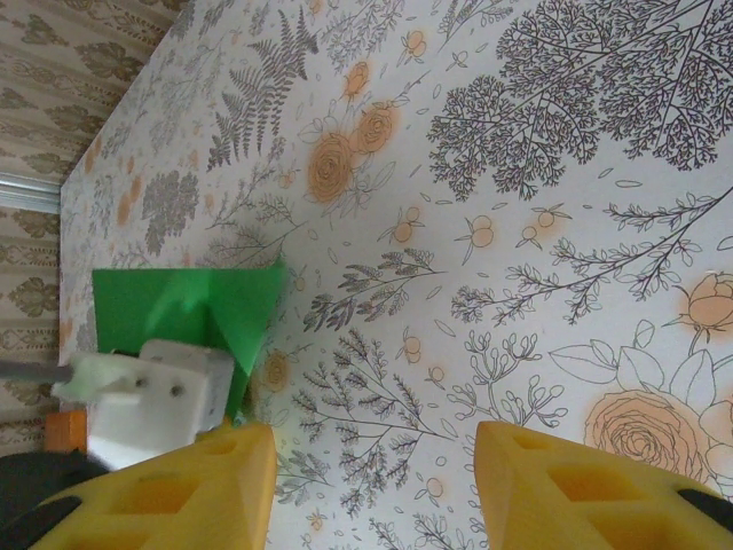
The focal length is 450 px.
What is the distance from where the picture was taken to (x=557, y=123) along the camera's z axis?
0.19m

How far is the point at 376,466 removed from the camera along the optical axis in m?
0.24

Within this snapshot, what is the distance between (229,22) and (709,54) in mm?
371

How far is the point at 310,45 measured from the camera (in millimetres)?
311

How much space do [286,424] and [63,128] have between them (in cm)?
62.0

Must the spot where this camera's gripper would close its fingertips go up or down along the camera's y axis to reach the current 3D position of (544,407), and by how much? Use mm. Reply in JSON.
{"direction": "down", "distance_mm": 20}

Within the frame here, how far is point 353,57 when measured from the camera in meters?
0.28

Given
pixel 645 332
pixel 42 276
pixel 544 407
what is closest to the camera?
pixel 645 332

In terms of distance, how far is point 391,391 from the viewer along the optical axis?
240 mm

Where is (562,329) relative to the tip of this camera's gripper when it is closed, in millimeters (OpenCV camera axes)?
(78, -13, 89)

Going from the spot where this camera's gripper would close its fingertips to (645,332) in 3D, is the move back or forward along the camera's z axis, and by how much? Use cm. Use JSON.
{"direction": "forward", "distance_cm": 6.9}

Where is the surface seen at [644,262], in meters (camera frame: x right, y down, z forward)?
(0.102, -0.004, 0.164)

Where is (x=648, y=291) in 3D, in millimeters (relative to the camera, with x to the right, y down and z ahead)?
(102, 6, 163)

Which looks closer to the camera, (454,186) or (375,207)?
(454,186)

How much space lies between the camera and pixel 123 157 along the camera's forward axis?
552 mm

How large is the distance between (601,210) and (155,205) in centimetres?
43.8

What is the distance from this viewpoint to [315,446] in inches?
10.89

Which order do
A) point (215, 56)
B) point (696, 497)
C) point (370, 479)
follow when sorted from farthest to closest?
point (215, 56)
point (370, 479)
point (696, 497)

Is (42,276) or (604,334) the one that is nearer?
(604,334)

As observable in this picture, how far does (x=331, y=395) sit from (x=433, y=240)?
114 millimetres

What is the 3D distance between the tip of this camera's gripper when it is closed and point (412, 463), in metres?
0.15

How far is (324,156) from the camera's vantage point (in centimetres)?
29.1

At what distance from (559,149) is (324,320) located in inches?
6.43

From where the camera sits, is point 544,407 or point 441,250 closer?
point 544,407

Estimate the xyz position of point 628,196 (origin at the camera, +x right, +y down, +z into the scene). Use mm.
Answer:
(99, -30, 169)

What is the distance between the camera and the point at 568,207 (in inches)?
7.26

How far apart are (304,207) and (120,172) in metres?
0.38
